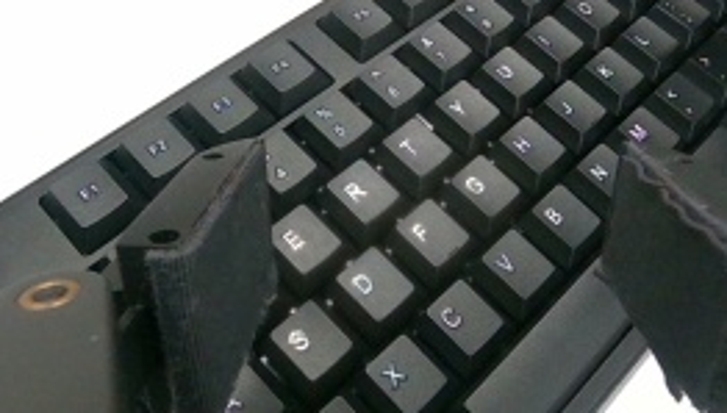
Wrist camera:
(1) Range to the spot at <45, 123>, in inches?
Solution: 6.9 in
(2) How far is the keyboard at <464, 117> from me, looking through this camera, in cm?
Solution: 15.7 cm
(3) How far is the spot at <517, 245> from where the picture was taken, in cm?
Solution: 14.1 cm
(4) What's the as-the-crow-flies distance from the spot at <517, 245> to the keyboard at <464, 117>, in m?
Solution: 0.037 m
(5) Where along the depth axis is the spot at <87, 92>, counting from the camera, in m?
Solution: 0.181 m
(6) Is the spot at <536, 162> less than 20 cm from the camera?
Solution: yes
